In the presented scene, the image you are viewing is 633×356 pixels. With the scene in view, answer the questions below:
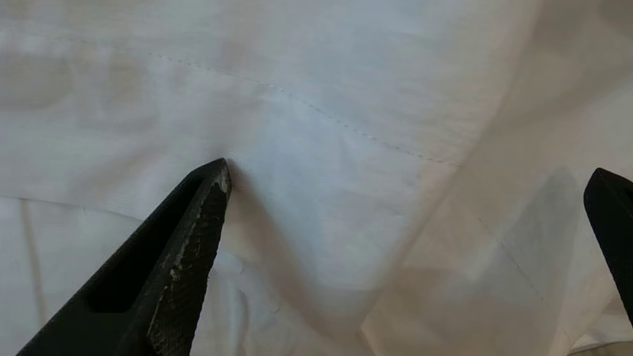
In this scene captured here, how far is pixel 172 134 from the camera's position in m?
0.12

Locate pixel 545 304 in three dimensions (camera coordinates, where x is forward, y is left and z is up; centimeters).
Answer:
(12.3, -6.4, -3.6)

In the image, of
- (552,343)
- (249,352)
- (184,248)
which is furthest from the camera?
(249,352)

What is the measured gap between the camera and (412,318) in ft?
0.42

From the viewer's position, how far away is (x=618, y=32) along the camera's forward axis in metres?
0.13

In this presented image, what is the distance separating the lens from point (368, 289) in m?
0.11

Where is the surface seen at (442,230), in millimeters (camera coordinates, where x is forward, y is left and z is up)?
(124, -35, -14)

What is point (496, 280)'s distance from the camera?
0.12m

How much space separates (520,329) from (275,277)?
7.1 centimetres

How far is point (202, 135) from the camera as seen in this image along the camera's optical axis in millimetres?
123

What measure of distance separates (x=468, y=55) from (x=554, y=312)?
3.11 inches

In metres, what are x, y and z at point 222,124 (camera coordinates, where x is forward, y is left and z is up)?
(0.120, 0.023, 0.013)

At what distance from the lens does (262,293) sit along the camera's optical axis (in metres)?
0.14

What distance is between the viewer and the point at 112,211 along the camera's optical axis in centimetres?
13.3

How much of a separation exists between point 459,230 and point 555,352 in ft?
0.15

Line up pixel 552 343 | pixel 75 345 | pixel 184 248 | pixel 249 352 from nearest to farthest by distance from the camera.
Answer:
pixel 75 345
pixel 184 248
pixel 552 343
pixel 249 352

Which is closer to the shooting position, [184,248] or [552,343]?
[184,248]

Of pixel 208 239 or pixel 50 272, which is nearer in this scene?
pixel 208 239

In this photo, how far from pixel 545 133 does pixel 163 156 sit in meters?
0.10

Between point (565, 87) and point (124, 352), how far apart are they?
0.12 meters

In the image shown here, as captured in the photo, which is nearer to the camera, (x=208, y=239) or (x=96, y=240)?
(x=208, y=239)

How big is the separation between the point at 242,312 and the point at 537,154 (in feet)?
0.32

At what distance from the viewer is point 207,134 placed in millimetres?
122
